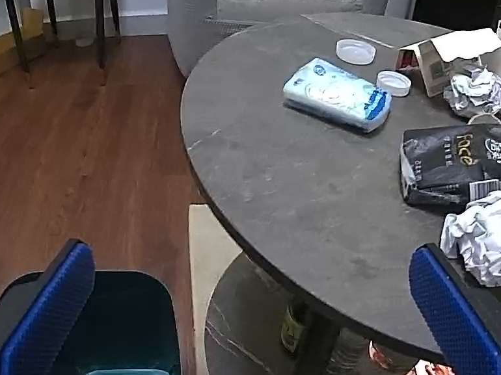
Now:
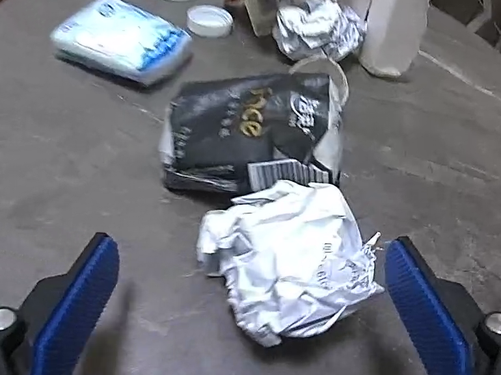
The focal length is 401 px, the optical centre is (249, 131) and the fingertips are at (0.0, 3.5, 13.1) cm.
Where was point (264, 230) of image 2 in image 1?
[492, 219]
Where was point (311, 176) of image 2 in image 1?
out of view
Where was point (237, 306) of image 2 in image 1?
[481, 266]
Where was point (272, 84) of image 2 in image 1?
[470, 131]
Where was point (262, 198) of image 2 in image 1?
[485, 202]
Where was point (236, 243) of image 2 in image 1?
[475, 229]
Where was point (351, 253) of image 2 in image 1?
out of view
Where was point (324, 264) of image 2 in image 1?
out of view
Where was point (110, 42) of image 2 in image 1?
[336, 96]
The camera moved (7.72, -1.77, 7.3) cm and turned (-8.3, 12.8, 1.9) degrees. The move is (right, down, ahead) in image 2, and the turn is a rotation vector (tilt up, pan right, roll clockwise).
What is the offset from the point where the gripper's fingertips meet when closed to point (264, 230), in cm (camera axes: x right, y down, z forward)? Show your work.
In image 1: (492, 219)
Lens distortion: too large to triangulate
Estimated depth ≈ 12.6 cm
Right of the camera = (x - centre x) * depth / focal length = (264 - 249) * 12.6 / 401 = 0.5 cm
Down from the camera = (y - centre y) * depth / focal length = (230 - 131) * 12.6 / 401 = 3.1 cm
From the fingertips = (right, down, depth) - fingertips = (0.5, 3.1, 12.6) - (0.0, 3.5, 13.1) = (0.5, -0.4, -0.5) cm
Would the fingertips close on that exact spot? yes
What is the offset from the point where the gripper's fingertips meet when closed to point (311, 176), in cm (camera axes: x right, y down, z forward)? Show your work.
In image 1: out of view, so can't triangulate
Estimated depth ≈ 15.0 cm
Right of the camera = (x - centre x) * depth / focal length = (311 - 249) * 15.0 / 401 = 2.3 cm
Down from the camera = (y - centre y) * depth / focal length = (176 - 131) * 15.0 / 401 = 1.7 cm
From the fingertips = (right, down, depth) - fingertips = (2.3, 1.7, 15.0) - (0.0, 3.5, 13.1) = (2.3, -1.8, 1.9) cm
Would the fingertips close on that exact spot? no
